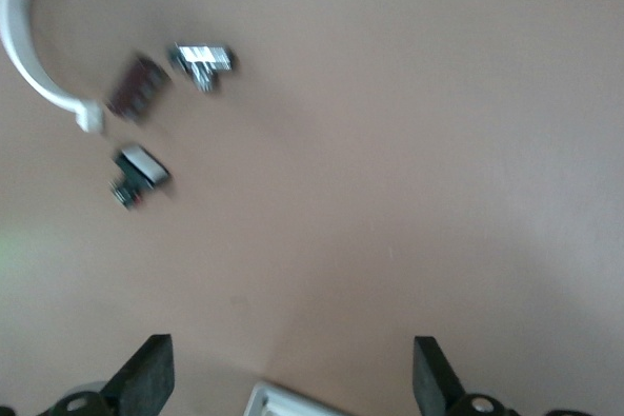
The along-axis distance from the fingertips to the silver fitting seen at (202, 60) works out to 23 centimetres.
For the TCP to aim directly at the silver fitting seen at (202, 60), the required in-plane correction is 10 centimetres left and 18 centimetres up.
